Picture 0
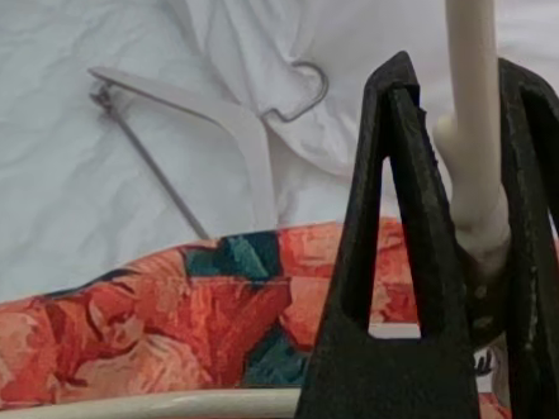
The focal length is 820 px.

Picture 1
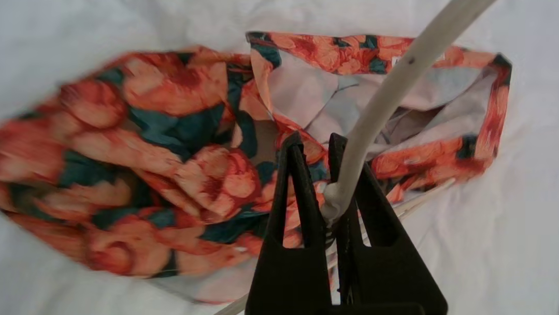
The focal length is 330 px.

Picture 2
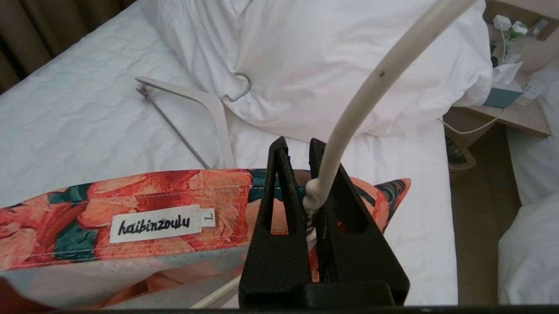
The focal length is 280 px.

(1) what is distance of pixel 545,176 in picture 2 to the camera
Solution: Around 1049 millimeters.
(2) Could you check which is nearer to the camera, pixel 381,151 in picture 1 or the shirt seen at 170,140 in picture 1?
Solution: That would be the shirt seen at 170,140 in picture 1.
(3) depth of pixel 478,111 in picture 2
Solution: I'd estimate 1135 millimeters.
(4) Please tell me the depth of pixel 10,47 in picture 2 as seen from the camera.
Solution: The camera is 1107 millimeters from pixel 10,47 in picture 2.
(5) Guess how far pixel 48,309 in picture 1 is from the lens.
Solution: 315 millimeters from the camera.
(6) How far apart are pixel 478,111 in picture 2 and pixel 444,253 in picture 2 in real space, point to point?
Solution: roughly 769 millimeters
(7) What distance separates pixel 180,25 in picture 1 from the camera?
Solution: Approximately 399 millimeters.
